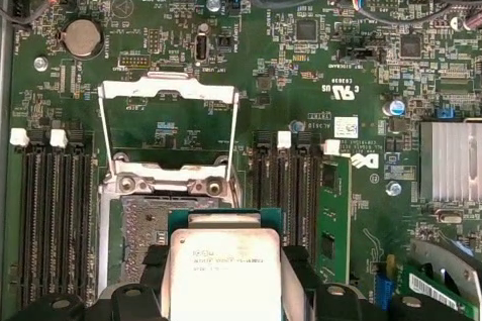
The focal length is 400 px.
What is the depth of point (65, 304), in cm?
10.5
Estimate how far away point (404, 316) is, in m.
0.100
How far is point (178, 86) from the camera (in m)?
0.218
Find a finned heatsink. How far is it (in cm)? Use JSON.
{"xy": [467, 163], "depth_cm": 20.6}
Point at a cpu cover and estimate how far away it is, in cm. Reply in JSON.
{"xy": [169, 89], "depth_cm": 21.8}
